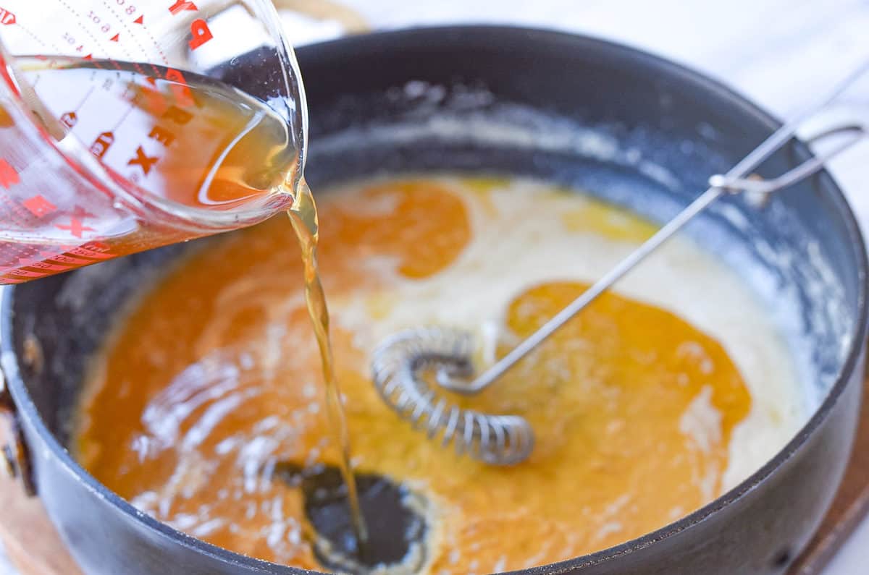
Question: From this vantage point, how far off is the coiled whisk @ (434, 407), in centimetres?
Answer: 50.7 centimetres

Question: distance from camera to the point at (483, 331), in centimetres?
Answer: 55.6 centimetres

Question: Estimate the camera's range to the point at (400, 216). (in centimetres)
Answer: 60.5 centimetres

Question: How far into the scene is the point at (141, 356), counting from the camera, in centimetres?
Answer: 55.4 centimetres

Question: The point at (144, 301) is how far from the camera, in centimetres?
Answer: 57.5 centimetres

